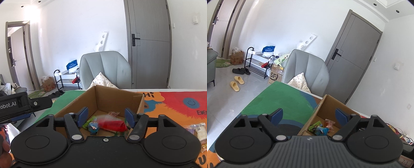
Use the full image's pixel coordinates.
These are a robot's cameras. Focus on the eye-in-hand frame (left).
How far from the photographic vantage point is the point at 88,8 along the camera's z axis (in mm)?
1480

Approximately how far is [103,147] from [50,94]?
2213mm

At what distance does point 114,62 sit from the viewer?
883 millimetres

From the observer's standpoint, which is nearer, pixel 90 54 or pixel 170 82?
pixel 90 54

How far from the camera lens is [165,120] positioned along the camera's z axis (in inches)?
2.92

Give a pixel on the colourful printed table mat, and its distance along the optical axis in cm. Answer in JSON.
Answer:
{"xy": [175, 104], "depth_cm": 31.5}

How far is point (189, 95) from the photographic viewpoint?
1.124ft

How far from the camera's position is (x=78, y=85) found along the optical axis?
1976 mm

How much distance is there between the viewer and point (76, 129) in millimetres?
66

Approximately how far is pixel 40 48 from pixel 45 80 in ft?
2.907

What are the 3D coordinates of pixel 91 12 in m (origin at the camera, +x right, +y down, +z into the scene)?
(-0.244, -1.373, 1.517)

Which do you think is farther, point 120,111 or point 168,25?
point 168,25

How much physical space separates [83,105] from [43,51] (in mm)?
2548

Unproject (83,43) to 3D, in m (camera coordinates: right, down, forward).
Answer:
(-0.412, -0.808, 1.807)

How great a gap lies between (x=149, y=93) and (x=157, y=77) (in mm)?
1583

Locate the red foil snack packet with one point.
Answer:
(112,124)

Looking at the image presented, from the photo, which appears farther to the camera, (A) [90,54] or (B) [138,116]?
(A) [90,54]

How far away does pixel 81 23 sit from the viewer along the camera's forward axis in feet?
5.385

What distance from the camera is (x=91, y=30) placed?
1664 millimetres

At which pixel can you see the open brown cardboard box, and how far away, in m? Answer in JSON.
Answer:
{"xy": [116, 97], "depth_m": 0.277}
